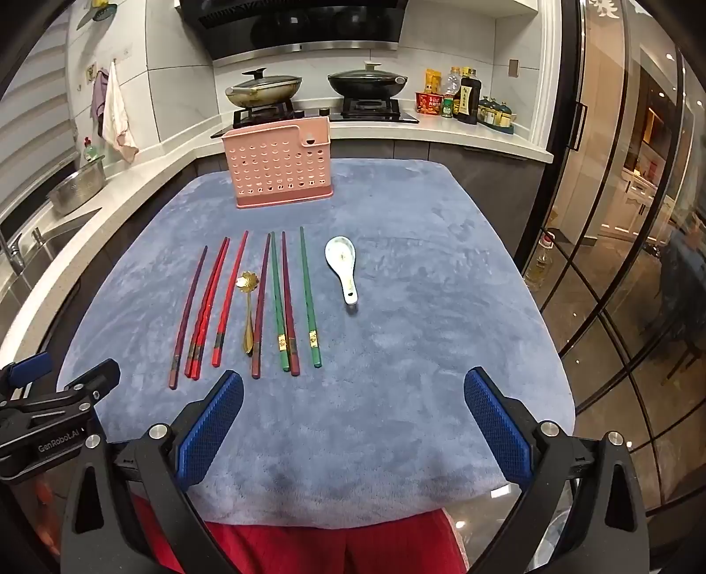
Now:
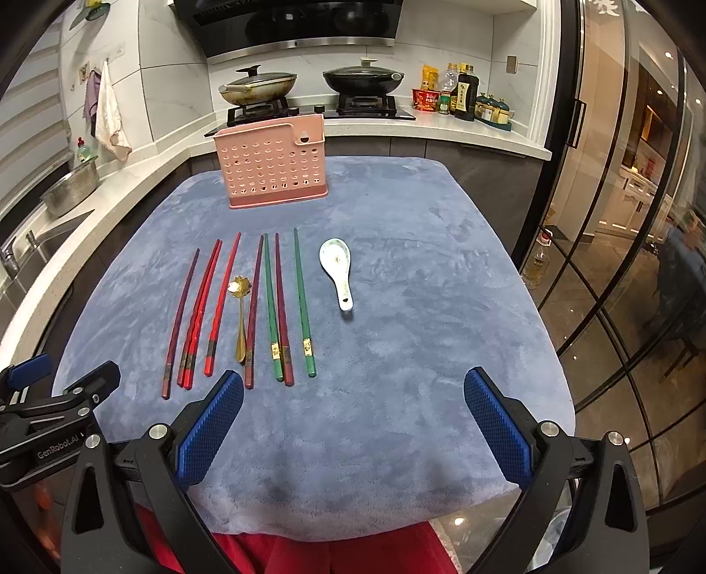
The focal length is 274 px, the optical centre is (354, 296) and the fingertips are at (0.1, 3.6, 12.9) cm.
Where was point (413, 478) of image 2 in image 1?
[415, 466]
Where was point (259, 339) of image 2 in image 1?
[266, 332]
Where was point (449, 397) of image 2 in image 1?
[450, 387]
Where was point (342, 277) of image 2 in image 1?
[347, 273]
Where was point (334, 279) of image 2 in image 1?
[339, 275]
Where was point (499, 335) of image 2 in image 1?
[499, 330]
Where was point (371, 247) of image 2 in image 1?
[375, 246]
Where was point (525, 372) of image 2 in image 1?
[524, 366]
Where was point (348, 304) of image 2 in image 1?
[353, 298]
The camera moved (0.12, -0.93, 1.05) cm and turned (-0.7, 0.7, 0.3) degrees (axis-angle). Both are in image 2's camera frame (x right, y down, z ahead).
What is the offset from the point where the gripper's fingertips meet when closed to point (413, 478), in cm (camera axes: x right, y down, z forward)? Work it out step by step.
Same point in image 1: (415, 466)
Lens distortion: too large to triangulate
Estimated depth: about 17.5 cm
Right of the camera: about 4.5 cm
Down from the camera: about 14.1 cm
From the fingertips = (right, down, depth) - fingertips = (4.5, 14.1, 17.5) - (0.1, 3.6, 12.9) = (4.4, 10.5, 4.6) cm
Between the fingers? no
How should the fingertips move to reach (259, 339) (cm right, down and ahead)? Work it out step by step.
Same point in image 1: (266, 332)
Lens distortion: too large to triangulate
Estimated depth: about 26.7 cm
Right of the camera: about -9.8 cm
Down from the camera: about 4.4 cm
From the fingertips = (right, down, depth) - fingertips = (-9.8, 4.4, 26.7) - (0.1, 3.6, 12.9) = (-9.9, 0.8, 13.8) cm
Between the fingers? no
